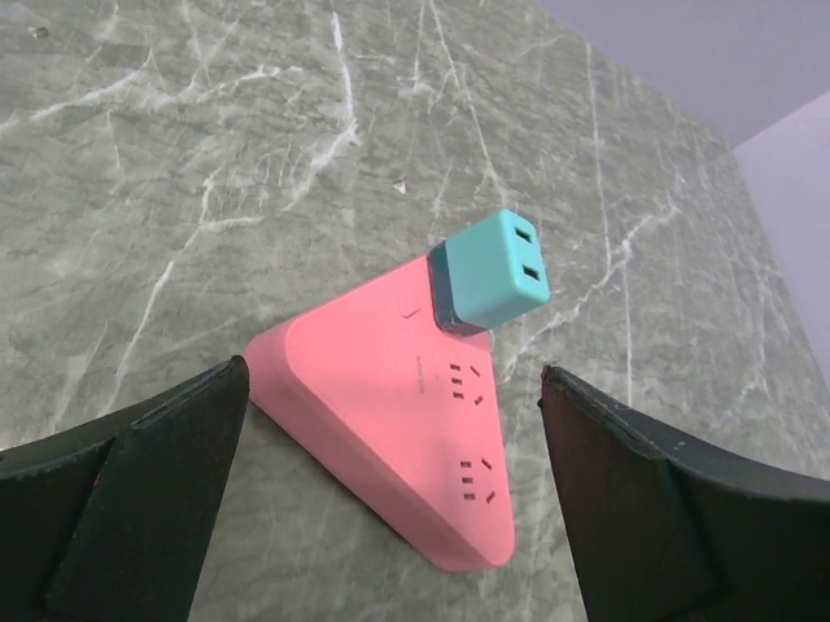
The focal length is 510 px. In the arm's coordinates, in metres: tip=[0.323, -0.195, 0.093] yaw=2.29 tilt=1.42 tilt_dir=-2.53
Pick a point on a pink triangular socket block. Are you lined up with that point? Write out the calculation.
Pink triangular socket block: at (387, 395)
Where the gripper would land if lowered vertically: (338, 404)
Offset right in the image ≈ 0.021 m
Offset up in the image ≈ 0.008 m
Image right, in the arm's axes = (cos(yaw), sin(yaw)) = (cos(2.29), sin(2.29)) = (-0.659, 0.752)
Image up, in the arm's axes = (-sin(yaw), cos(yaw)) = (-0.752, -0.659)
Move = offset right * image right + offset up * image up = 0.021 * (-0.659, 0.752) + 0.008 * (-0.752, -0.659) = (-0.020, 0.011) m
New position = tip + move = (0.323, -0.195) + (-0.020, 0.011) = (0.303, -0.184) m
Distance to move = sqrt((-0.020)^2 + 0.011^2) = 0.023 m
Lined up (within 0.02 m)? 0.023 >= 0.02, so no
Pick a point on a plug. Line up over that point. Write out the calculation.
Plug: at (488, 279)
Where the gripper would land if lowered vertically: (338, 404)
Offset right in the image ≈ 0.049 m
Offset up in the image ≈ 0.056 m
Image right, in the arm's axes = (cos(yaw), sin(yaw)) = (cos(2.29), sin(2.29)) = (-0.659, 0.752)
Image up, in the arm's axes = (-sin(yaw), cos(yaw)) = (-0.752, -0.659)
Move = offset right * image right + offset up * image up = 0.049 * (-0.659, 0.752) + 0.056 * (-0.752, -0.659) = (-0.074, 0.000) m
New position = tip + move = (0.323, -0.195) + (-0.074, 0.000) = (0.249, -0.195) m
Distance to move = sqrt((-0.074)^2 + 0.000^2) = 0.074 m
Lined up before moving (within 0.02 m)? 0.074 >= 0.02, so no
